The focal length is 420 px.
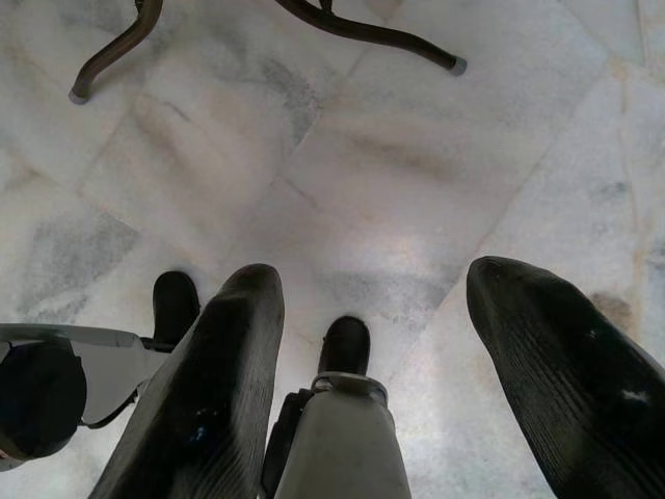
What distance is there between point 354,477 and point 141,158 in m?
0.64

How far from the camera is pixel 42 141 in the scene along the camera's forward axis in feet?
2.29

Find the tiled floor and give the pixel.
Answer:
[343,167]

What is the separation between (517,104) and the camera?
2.160ft

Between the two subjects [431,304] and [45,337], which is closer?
[45,337]

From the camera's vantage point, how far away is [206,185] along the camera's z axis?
0.67m

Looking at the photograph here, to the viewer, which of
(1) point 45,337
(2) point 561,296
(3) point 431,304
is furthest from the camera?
(3) point 431,304

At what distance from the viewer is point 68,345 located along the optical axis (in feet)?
1.13

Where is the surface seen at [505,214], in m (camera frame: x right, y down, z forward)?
(0.265, -0.051, 0.647)

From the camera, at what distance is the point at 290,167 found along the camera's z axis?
26.22 inches

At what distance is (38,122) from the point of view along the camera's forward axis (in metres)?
0.70

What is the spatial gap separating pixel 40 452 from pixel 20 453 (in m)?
0.01

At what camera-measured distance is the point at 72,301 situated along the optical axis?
0.67 m

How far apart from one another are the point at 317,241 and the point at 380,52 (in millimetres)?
320

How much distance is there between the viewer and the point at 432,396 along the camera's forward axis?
63.2 centimetres

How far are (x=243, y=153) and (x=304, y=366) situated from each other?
349 mm

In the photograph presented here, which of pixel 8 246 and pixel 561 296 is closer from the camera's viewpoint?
pixel 561 296

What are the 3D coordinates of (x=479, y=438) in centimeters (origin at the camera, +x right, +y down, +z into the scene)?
(21.7, 28.2, 62.4)
